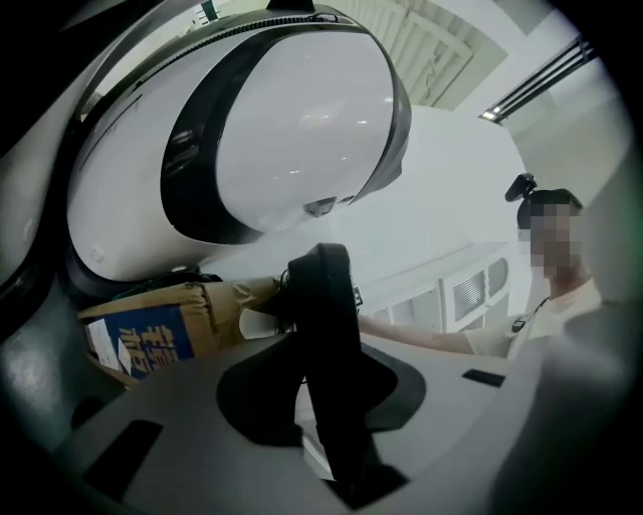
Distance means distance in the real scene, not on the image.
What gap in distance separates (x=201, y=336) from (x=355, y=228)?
0.76 metres

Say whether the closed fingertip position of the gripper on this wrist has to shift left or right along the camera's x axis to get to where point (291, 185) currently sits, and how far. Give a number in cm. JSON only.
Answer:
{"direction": "left", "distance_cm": 5.8}

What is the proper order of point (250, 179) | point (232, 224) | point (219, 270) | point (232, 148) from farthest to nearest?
1. point (219, 270)
2. point (232, 224)
3. point (250, 179)
4. point (232, 148)

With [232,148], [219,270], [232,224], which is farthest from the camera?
[219,270]

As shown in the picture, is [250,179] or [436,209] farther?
[436,209]

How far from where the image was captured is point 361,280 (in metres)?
0.79

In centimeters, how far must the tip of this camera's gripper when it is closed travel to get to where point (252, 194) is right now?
23.5

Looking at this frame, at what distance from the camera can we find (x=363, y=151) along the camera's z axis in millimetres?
229

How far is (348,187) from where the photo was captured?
1.045ft

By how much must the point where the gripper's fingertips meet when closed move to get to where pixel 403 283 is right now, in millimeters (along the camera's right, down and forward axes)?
(450, 94, 661)

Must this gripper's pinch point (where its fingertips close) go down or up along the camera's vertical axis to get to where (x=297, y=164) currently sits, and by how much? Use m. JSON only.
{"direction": "up", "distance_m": 0.200}

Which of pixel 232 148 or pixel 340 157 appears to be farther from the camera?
pixel 340 157

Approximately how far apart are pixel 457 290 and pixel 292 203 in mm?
751

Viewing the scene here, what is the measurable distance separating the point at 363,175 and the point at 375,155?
5.2 centimetres

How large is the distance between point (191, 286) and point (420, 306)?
882mm

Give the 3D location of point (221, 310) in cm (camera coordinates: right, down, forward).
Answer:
(-9.9, 5.4, 13.3)

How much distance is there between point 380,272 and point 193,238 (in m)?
0.80

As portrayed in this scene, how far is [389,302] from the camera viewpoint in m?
0.54

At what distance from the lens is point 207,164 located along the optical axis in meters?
0.16

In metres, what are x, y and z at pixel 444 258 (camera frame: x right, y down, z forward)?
(0.752, 0.009, 0.772)

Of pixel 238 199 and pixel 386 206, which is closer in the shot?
pixel 238 199

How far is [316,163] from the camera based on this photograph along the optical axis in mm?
228

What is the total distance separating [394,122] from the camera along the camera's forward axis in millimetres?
188

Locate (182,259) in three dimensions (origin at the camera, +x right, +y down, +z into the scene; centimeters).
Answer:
(-36.2, 0.7, 31.9)

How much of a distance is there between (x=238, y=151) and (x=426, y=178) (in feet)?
3.49

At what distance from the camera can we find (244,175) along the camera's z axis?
0.20m

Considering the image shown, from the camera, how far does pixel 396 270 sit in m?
0.79
